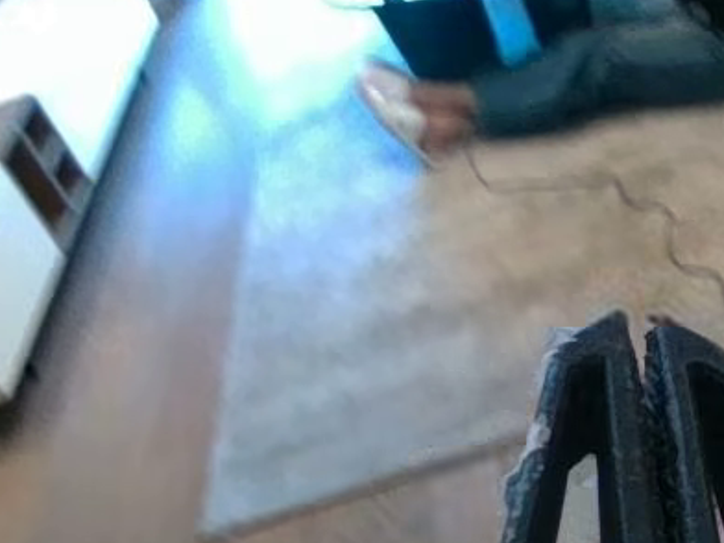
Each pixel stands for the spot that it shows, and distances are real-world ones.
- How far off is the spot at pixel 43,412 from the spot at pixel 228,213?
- Looks like 0.76 metres.
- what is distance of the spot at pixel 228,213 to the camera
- I'd say 3.33 metres.
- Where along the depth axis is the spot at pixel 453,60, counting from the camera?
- It's 3.19 metres away.
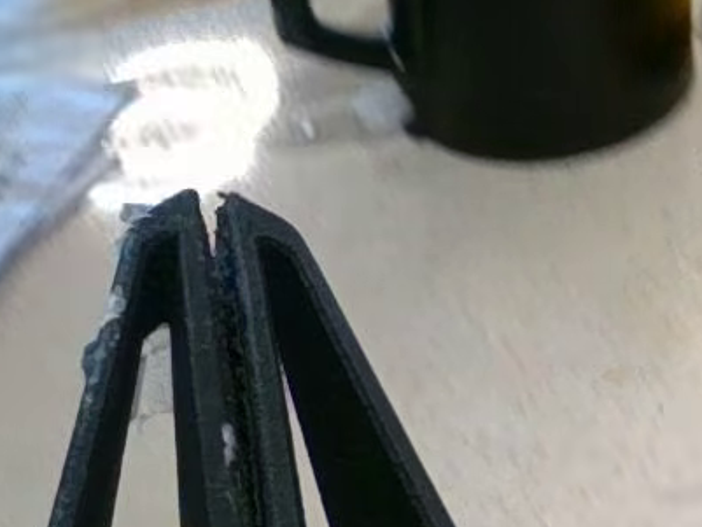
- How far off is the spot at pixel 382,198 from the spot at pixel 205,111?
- Looks like 0.14 metres.
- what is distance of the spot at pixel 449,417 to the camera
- I'd say 0.46 metres.
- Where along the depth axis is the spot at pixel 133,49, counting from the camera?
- It's 0.70 metres away.
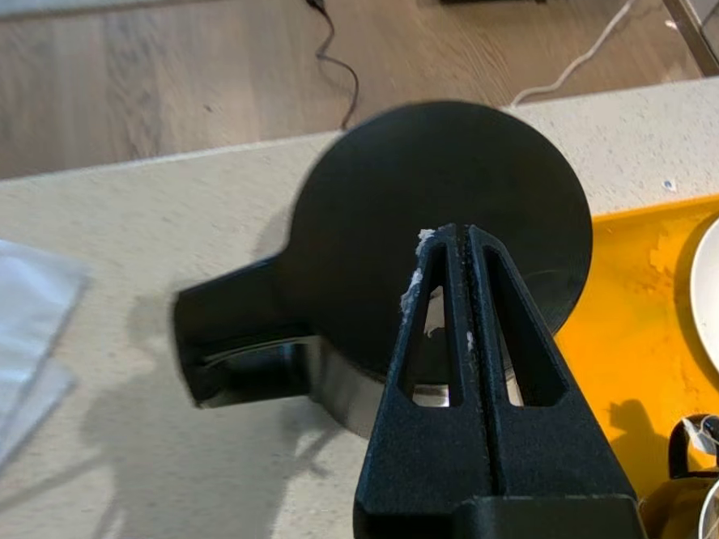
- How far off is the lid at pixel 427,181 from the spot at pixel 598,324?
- Looks like 0.25 metres.
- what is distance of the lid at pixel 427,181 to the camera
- I'd say 0.20 metres.
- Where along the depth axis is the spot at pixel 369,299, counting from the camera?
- It's 0.19 metres away.
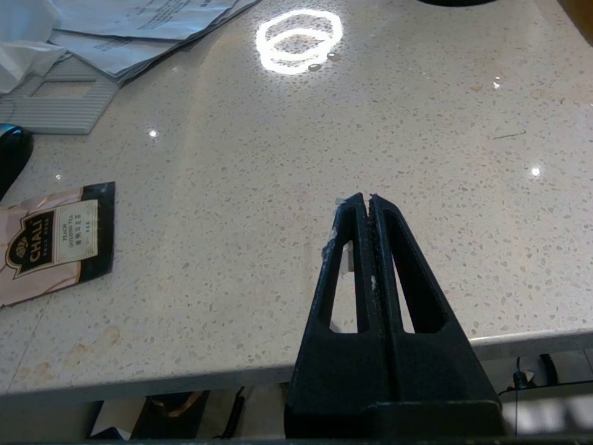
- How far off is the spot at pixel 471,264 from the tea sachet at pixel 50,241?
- Looks like 0.32 metres.
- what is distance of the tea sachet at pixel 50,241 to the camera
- I'd say 0.34 metres.
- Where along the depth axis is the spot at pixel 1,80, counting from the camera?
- It's 0.50 metres away.
